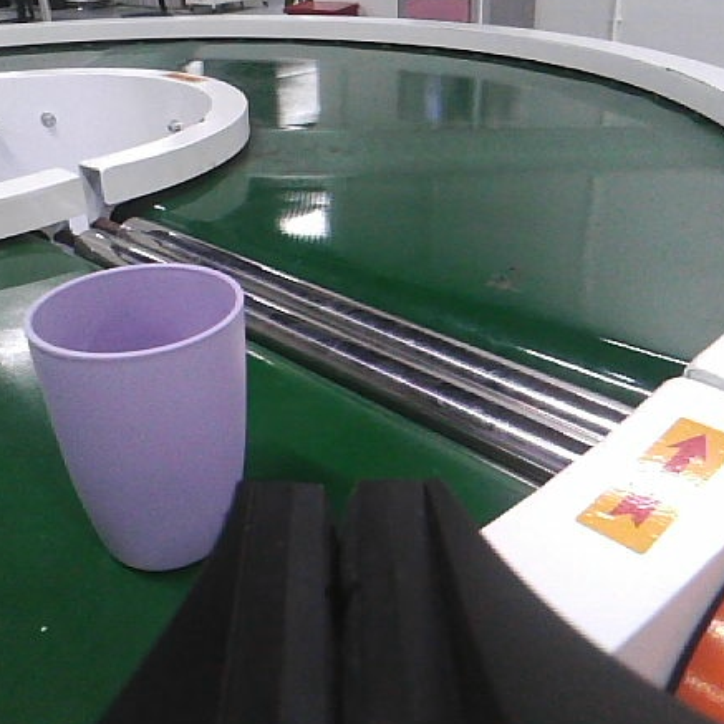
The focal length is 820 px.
Operator: I'm about to grab the lilac cup. How wide is it?
[A] 13.1 centimeters
[B] 6.8 centimeters
Robot: [B]
Operator: What's the range from the camera to the lilac cup?
[A] 27.1 centimeters
[B] 53.0 centimeters
[C] 13.9 centimeters
[D] 103.5 centimeters
Robot: [A]
Operator: What is the true length of the lilac cup, not its size in pixels?
[A] 11.8 centimeters
[B] 5.7 centimeters
Robot: [A]
